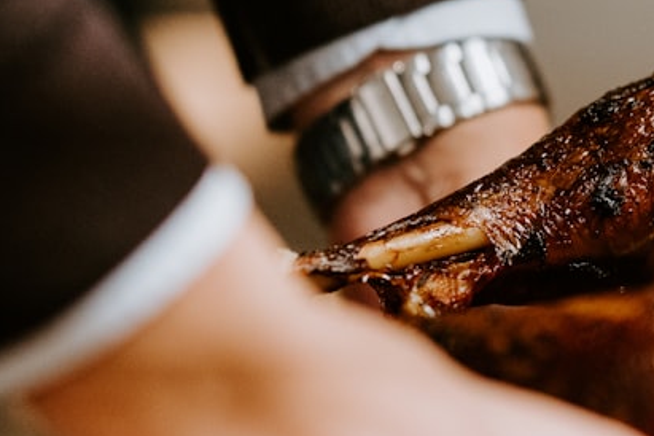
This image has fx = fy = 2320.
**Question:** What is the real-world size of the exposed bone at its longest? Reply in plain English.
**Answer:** Measured along its longest side, the exposed bone is about 4.6 cm.

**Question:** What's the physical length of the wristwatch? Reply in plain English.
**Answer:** Based on the photo, the length of the wristwatch is estimated at 7.7 cm.

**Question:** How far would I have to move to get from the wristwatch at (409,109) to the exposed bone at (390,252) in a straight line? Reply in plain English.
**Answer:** Going straight from the wristwatch at (409,109) to the exposed bone at (390,252) covers 11.3 cm.

